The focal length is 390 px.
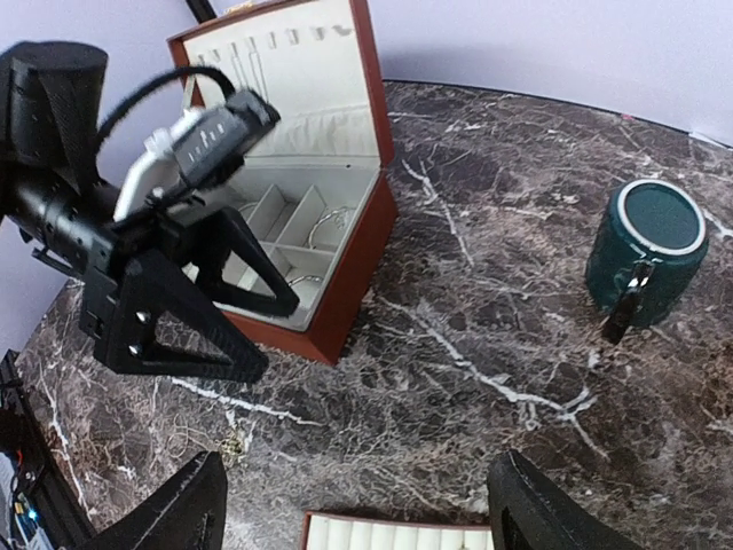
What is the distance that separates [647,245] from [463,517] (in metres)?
0.218

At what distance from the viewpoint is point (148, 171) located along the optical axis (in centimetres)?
17.1

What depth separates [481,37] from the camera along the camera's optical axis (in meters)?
0.441

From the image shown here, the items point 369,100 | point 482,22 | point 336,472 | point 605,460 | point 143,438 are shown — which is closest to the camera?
point 605,460

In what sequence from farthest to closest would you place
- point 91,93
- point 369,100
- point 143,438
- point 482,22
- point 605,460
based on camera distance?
point 482,22, point 143,438, point 369,100, point 605,460, point 91,93

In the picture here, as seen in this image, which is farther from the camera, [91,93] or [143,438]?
[143,438]

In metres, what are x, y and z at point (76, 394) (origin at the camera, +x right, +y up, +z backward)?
(-0.356, -0.151, -0.397)

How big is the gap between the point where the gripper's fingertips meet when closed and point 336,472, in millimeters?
204

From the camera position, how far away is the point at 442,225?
372 millimetres

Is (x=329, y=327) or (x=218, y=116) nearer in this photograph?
(x=218, y=116)

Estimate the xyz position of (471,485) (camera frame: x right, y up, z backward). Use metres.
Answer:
(0.080, -0.146, -0.239)

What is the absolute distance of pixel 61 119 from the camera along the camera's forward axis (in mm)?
150

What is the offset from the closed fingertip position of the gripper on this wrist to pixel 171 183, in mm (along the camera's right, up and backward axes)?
(-97, 100, -93)

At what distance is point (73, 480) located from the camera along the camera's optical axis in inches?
12.89

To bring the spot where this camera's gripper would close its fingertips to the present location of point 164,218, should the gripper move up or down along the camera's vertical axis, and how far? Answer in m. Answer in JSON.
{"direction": "up", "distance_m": 0.083}

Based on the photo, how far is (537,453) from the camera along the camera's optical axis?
236mm

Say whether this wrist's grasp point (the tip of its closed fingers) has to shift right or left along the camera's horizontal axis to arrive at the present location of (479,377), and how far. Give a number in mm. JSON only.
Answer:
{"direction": "right", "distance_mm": 93}

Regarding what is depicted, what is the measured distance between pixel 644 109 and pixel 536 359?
1.248 ft

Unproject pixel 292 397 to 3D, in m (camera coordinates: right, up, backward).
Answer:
(-0.053, -0.102, -0.319)

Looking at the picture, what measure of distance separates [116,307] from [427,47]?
0.530 metres

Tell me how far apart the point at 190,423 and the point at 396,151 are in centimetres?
37.3

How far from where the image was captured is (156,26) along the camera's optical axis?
1.889ft

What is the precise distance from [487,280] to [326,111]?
21.6 centimetres

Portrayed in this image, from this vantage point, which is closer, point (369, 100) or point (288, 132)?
point (369, 100)

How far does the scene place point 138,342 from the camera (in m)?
0.166

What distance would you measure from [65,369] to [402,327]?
1.503 ft

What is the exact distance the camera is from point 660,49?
0.307 m
